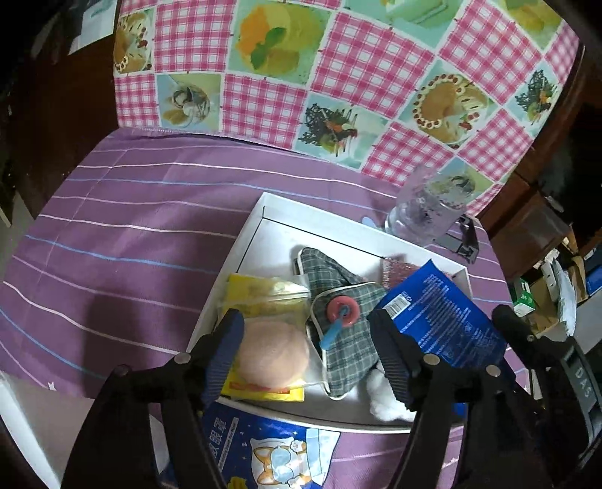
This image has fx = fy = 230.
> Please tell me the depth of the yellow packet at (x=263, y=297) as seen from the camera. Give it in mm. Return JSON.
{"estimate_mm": 180}
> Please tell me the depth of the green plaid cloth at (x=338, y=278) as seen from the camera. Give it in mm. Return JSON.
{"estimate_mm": 196}
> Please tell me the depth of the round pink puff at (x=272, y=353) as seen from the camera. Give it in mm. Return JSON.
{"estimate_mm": 154}
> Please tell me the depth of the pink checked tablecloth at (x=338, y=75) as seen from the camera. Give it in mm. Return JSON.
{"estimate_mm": 227}
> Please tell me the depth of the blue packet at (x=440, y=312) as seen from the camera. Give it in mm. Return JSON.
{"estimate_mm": 174}
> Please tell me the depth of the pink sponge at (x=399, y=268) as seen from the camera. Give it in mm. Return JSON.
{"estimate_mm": 254}
